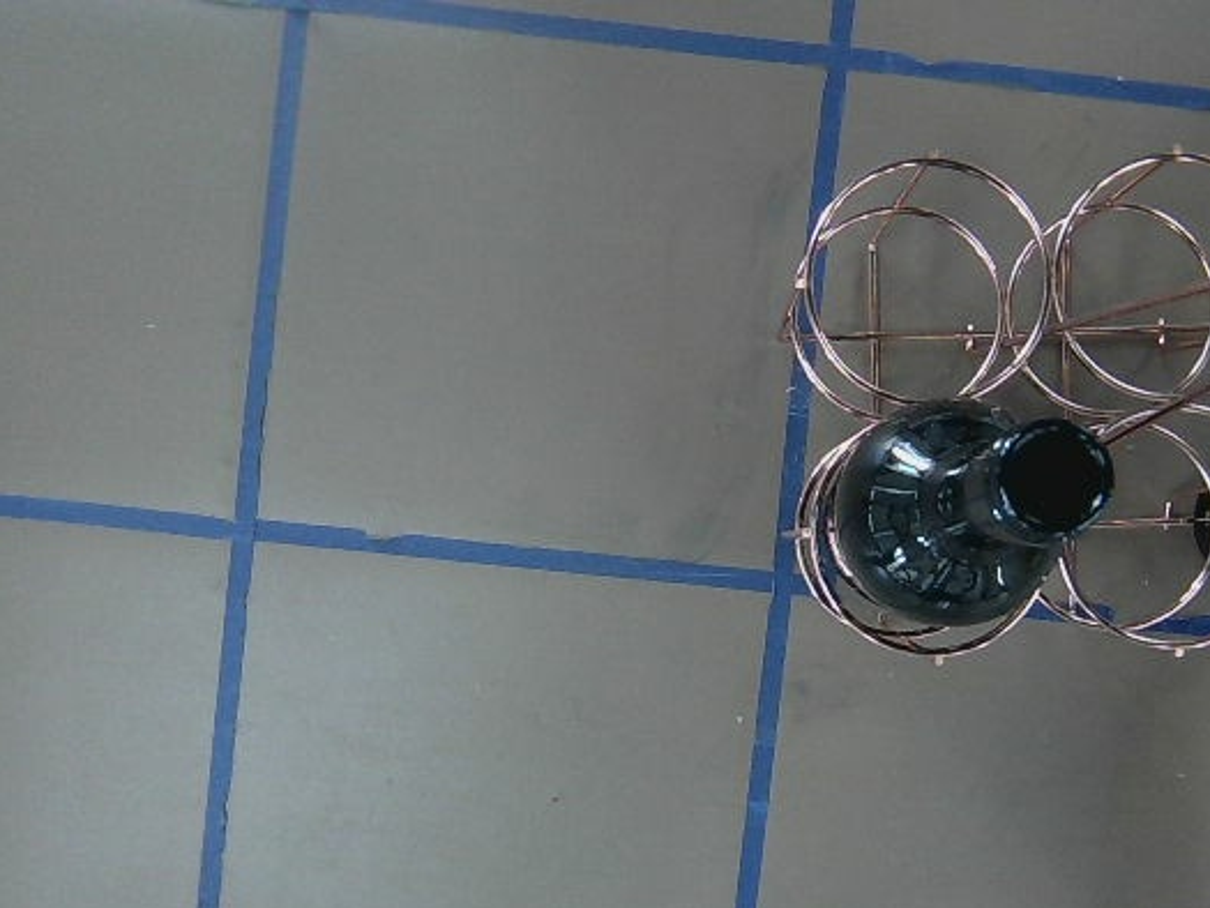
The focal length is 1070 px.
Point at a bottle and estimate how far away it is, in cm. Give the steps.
Location: (927, 505)
Opposite edges: (875, 431), (1047, 570)
Size in the image = sqrt((1047 - 875)^2 + (570 - 431)^2) = 221 px
Actual size: about 6.7 cm
Depth = focal length * actual size / size in the image = 1070 * 6.7 / 221 = 32.4 cm
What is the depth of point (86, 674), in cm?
48.0
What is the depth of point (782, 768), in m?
0.486
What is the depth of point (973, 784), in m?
0.487
